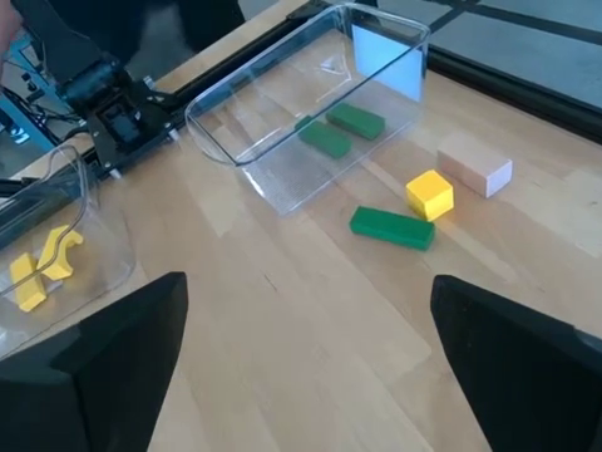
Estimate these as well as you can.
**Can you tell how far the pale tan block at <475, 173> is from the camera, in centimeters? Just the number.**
37.3

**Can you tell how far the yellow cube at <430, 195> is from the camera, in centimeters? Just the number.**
37.0

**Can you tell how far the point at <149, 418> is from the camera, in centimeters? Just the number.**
8.4

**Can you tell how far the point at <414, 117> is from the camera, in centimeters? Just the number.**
45.9

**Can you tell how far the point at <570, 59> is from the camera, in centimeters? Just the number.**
151.6

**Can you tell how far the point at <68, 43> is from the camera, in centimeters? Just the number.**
49.1

